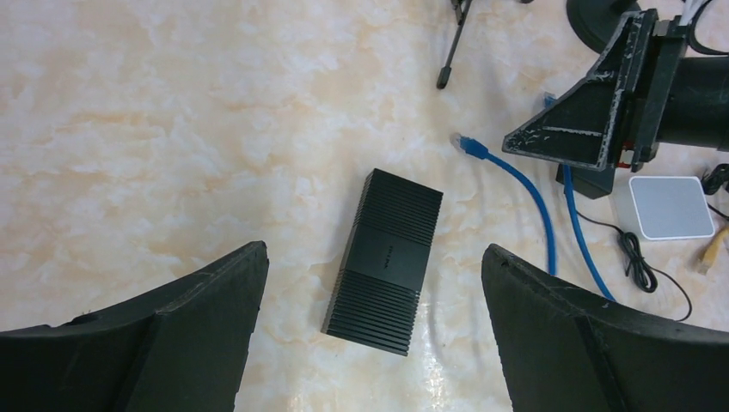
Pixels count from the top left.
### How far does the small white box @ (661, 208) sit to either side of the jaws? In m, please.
Right by 0.309 metres.

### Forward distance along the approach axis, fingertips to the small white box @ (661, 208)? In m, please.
0.169 metres.

